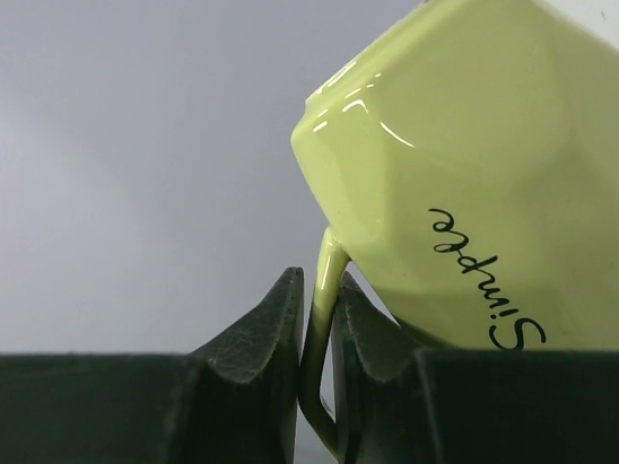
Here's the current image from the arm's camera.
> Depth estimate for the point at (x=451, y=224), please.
95 mm
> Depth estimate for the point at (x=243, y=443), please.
57 mm
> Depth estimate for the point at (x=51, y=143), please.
576 mm
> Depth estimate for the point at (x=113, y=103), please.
592 mm
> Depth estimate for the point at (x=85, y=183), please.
588 mm
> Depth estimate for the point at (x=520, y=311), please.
100 mm
